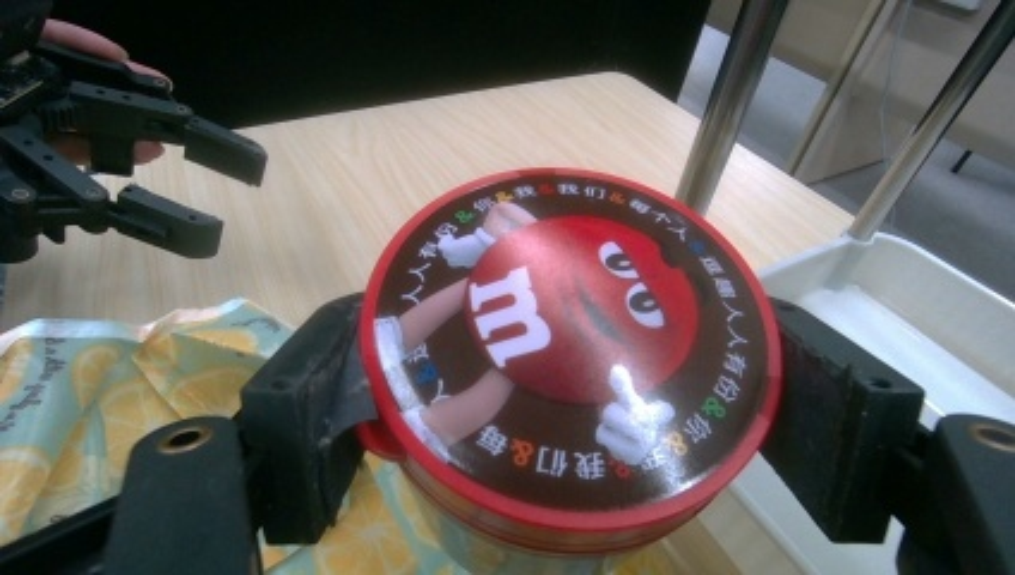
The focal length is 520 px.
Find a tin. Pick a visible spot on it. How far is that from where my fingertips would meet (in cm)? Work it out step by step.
Where the fingertips would meet: at (547, 317), depth ≈ 11.2 cm
Tin: at (563, 360), depth ≈ 7.5 cm
Forward = object depth − fingertip depth = 7.5 − 11.2 = -3.7 cm
Right of the fingertips ≈ -0.1 cm
Down from the fingertips ≈ 0.4 cm
Straight-line distance = √(forward² + right² + down²) = √((-3.7)² + (-0.1)² + 0.4²) = 3.7 cm
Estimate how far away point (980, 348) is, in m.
0.28
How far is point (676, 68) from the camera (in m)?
1.14
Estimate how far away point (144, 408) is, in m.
0.23
